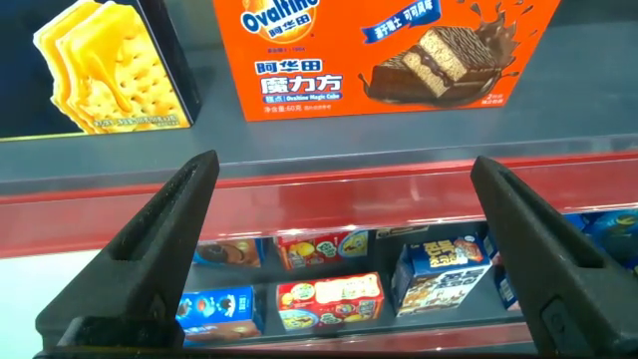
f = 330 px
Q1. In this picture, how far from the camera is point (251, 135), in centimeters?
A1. I'd say 24.5 cm.

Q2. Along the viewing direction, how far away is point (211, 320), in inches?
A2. Looks like 17.6 in.

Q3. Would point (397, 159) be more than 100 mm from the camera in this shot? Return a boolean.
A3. True

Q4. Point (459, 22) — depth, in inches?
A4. Somewhere near 8.2 in.

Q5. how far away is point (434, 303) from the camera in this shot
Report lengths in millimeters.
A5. It's about 490 mm away.

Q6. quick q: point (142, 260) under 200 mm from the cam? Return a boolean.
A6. True

